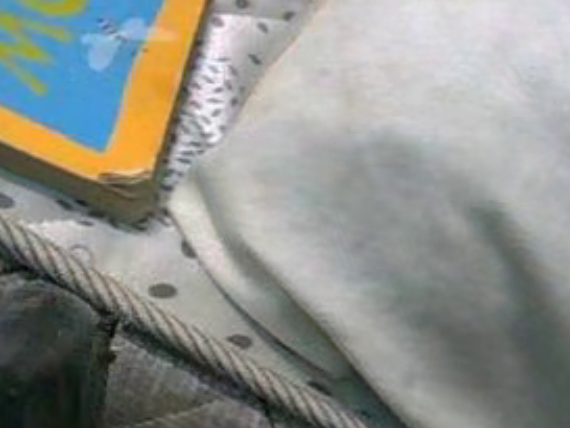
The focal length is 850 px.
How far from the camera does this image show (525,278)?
0.22 m

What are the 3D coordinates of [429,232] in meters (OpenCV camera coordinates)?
(0.040, 0.005, 0.232)

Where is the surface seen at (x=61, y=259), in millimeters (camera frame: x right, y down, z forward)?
(-64, 14, 246)

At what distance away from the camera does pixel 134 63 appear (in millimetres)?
306

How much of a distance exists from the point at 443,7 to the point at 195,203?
0.320 feet

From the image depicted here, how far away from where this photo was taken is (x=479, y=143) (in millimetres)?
227

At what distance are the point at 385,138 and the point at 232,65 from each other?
0.13 m

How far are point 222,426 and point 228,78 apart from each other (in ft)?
0.48

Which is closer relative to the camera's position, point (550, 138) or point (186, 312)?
point (550, 138)

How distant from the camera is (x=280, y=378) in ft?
0.82

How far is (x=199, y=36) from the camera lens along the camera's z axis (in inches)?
13.82

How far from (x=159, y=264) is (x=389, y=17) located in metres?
0.10

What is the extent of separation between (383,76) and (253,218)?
5.6cm

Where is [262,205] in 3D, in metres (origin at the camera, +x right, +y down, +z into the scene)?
(-0.007, -0.002, 0.256)

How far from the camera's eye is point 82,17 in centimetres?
30.8

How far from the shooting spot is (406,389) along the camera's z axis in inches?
9.55

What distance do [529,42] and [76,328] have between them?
0.18 m

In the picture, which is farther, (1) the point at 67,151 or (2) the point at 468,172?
(1) the point at 67,151

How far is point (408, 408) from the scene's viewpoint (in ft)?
0.80

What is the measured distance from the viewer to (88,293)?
24.4cm
